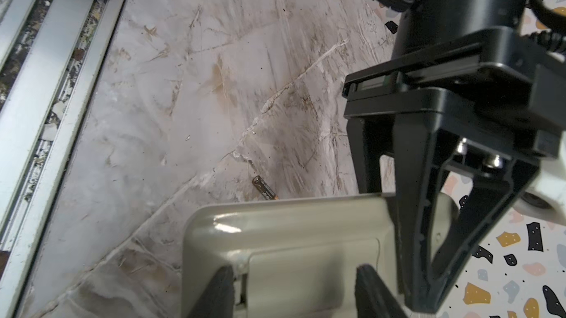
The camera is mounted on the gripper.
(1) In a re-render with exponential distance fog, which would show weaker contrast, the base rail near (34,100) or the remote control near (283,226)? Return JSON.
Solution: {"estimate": "the base rail"}
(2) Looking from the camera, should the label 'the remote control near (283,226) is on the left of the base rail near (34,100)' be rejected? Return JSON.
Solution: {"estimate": "yes"}
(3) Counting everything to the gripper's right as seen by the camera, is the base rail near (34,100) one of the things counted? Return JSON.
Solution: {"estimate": "no"}
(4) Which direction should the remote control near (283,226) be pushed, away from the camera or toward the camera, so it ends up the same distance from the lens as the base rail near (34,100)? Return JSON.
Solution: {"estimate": "away from the camera"}
